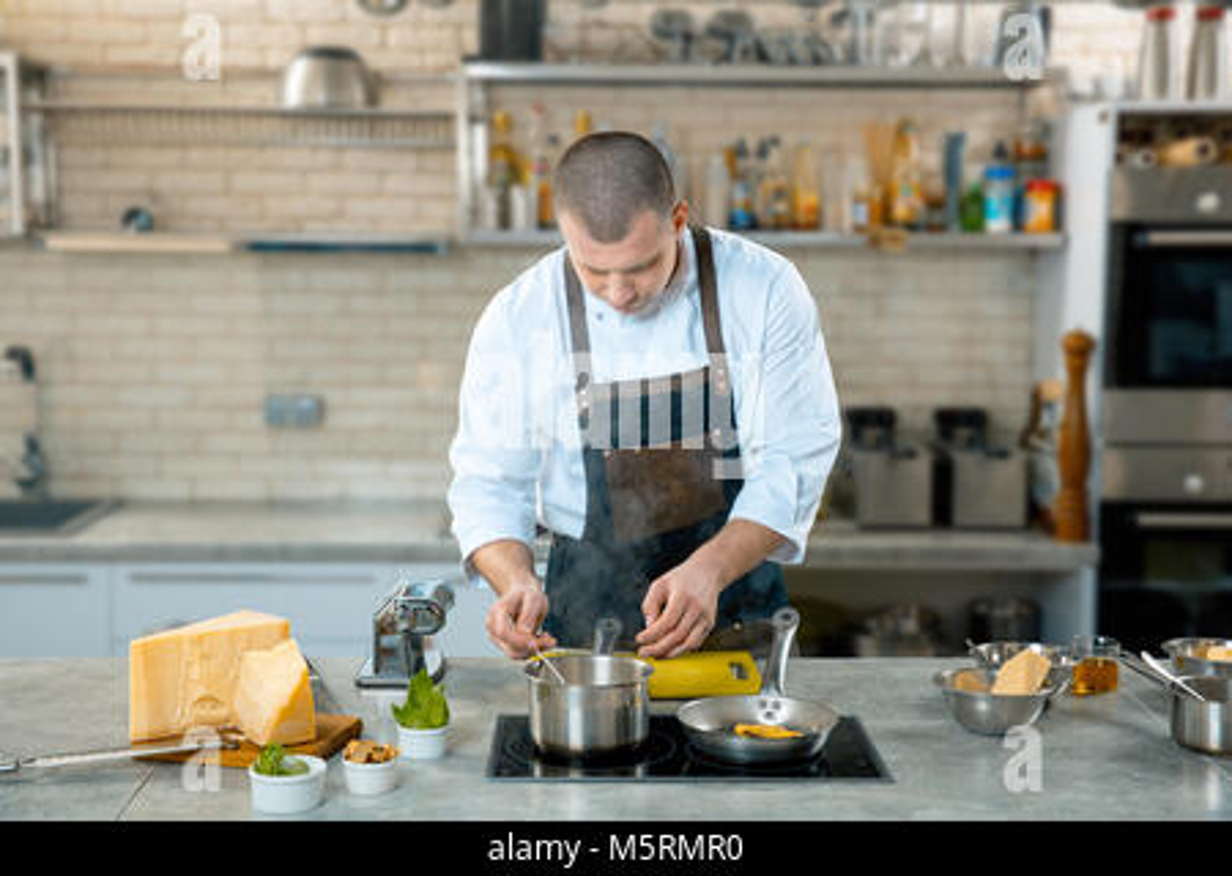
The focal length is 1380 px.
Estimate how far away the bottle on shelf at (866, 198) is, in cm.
473.0
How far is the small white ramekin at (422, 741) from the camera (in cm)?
212.2
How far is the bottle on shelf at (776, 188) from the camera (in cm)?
471.9
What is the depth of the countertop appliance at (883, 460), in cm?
455.9
